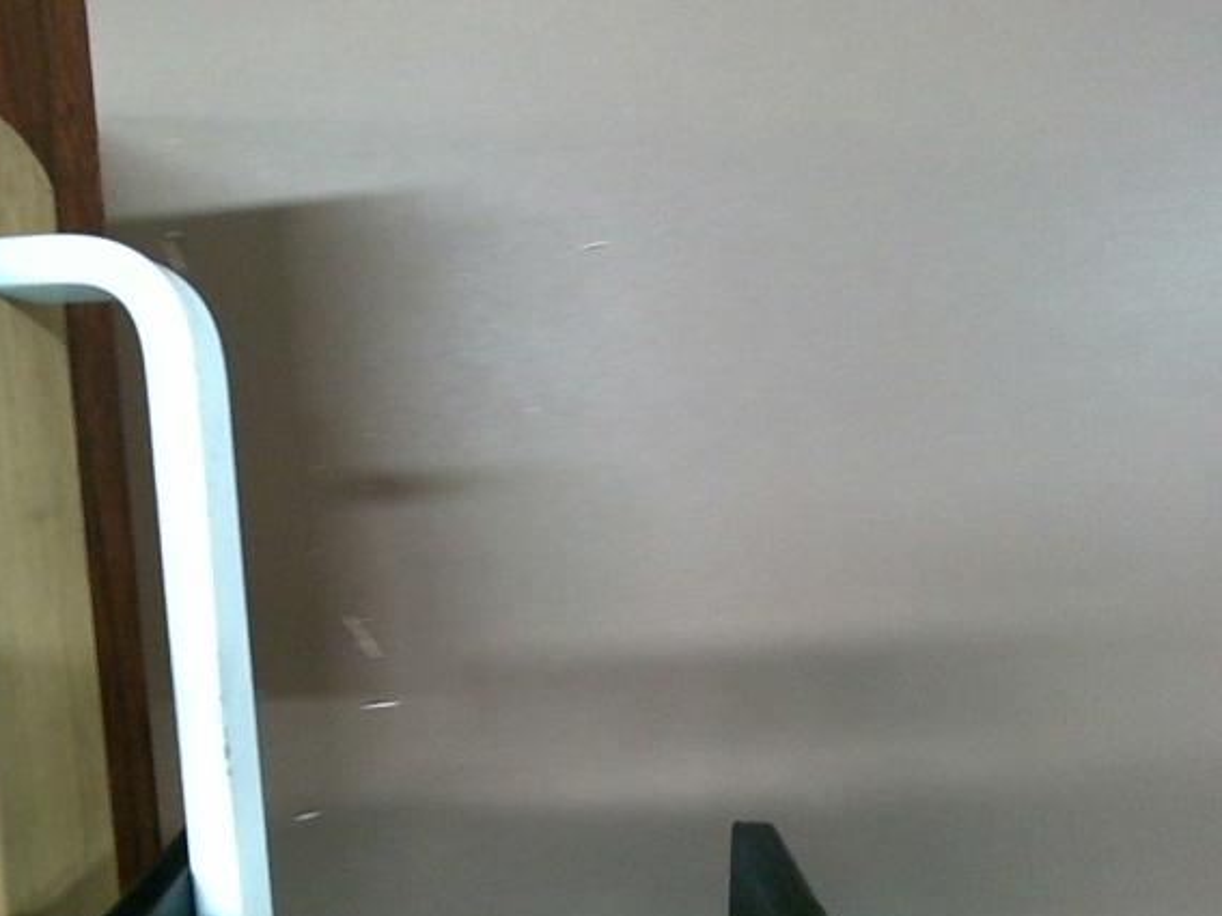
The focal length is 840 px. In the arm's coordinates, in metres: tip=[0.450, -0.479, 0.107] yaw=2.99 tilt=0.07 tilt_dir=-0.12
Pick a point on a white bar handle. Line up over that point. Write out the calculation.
White bar handle: at (42, 268)
Spot straight below the gripper: (531, 682)
Offset right in the image ~ -0.063 m
Offset up in the image ~ 0.106 m
Image right, in the arm's axes = (cos(yaw), sin(yaw)) = (cos(2.99), sin(2.99)) = (-0.989, 0.151)
Image up, in the arm's axes = (-sin(yaw), cos(yaw)) = (-0.151, -0.989)
Move = offset right * image right + offset up * image up = -0.063 * (-0.989, 0.151) + 0.106 * (-0.151, -0.989) = (0.046, -0.114) m
Goal = tip + move = (0.450, -0.479) + (0.046, -0.114) = (0.496, -0.593) m
Distance to move = sqrt(0.046**2 + (-0.114)**2) = 0.123 m
Lined up to begin with (within 0.02 m)? 0.123 >= 0.02, so no
